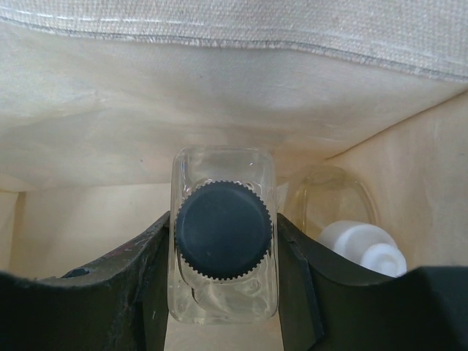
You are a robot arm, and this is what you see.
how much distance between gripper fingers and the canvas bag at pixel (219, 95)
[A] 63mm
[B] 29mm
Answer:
[A]
